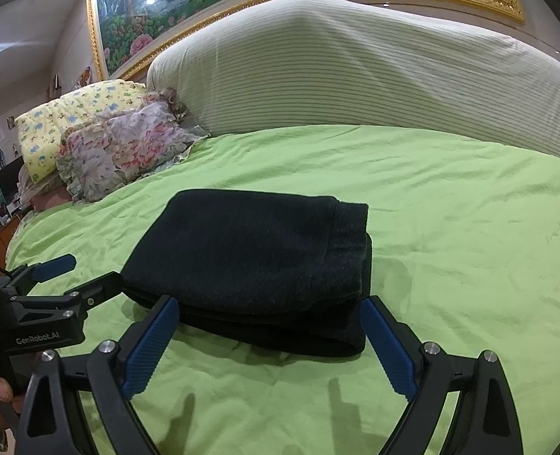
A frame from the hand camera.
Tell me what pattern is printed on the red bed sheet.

The bed sheet is plain green, not red.

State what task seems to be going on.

A gripper seems to be folding or handling a black cloth item on a bed.

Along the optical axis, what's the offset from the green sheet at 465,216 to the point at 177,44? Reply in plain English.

Seen from the camera, the point at 177,44 lies further off than the green sheet at 465,216 by about 12.2in.

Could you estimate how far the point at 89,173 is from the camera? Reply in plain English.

Relative to the camera, the point at 89,173 sits at a depth of 18.8in.

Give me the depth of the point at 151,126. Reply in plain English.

The distance between the lens and the point at 151,126 is 22.1in.

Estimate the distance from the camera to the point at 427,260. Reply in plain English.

The point at 427,260 appears at a camera distance of 7.9in.

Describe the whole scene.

A folded black cloth item lies on a bed covered with a light green sheet, with black gripper jaws with blue pads in front of it. Patterned pillows are piled at the left, and a pale striped cover is draped along the back of the bed. Gold-framed pictures are partly visible on the wall behind.

